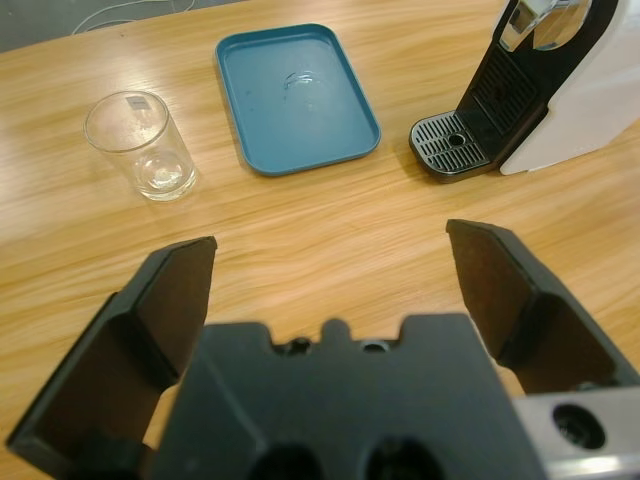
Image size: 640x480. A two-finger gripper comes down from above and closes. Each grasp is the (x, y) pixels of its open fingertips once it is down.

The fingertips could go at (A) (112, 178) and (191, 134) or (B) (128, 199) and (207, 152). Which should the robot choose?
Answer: A

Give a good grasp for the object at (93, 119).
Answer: [[98, 166], [184, 122]]

